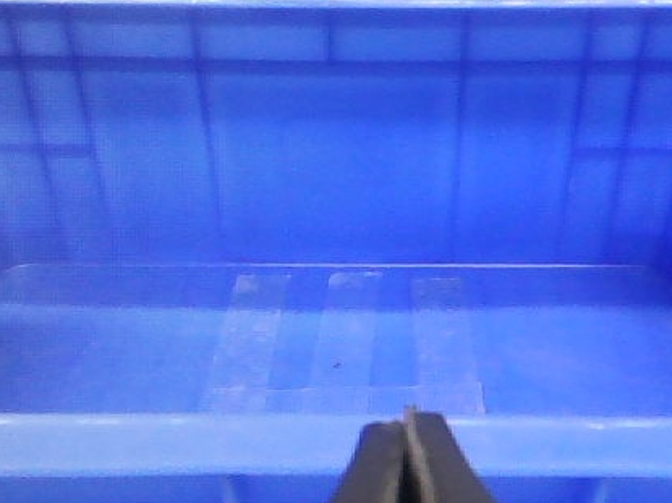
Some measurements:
**Give me the depth of pixel (378,59).**
0.420 metres

**How far back from the lens is pixel (570,421)?**
0.144 metres

**What depth does the camera see pixel (177,110) at?**
0.441 metres

